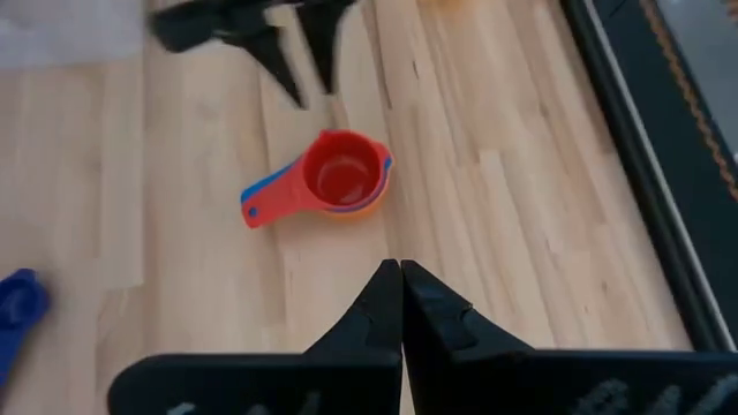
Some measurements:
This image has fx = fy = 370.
camera to the surface at (364,173) distance pls
Reply in plain English.
=> The camera sees the surface at (364,173) at a depth of 38.7 cm.
What is the distance between the camera and the surface at (102,216)? Reply in plain English.
=> The distance from the camera to the surface at (102,216) is 39.4 cm.
How far into the scene is the surface at (118,190), counting from the camera? Reply in plain English.
=> The surface at (118,190) appears at a camera distance of 40.3 cm.
